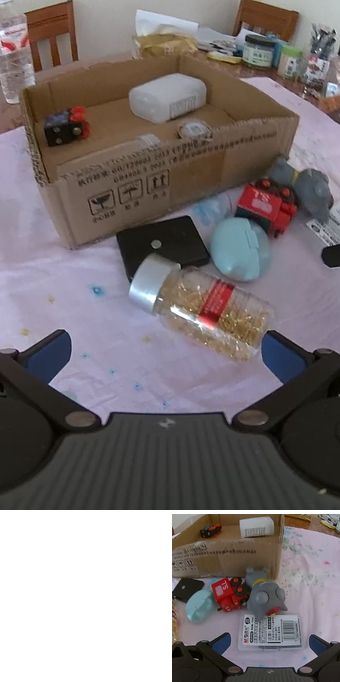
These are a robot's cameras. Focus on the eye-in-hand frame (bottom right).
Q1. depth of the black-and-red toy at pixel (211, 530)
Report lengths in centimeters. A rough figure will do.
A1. Roughly 29 centimeters.

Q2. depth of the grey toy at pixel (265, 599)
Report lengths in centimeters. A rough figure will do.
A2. Roughly 15 centimeters.

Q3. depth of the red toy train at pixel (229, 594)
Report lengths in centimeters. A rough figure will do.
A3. Roughly 17 centimeters.

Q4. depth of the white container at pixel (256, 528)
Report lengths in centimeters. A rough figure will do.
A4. Roughly 26 centimeters.

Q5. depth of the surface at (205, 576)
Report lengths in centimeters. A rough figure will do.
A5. Roughly 23 centimeters.

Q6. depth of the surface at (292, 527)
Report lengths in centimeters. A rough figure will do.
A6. Roughly 36 centimeters.

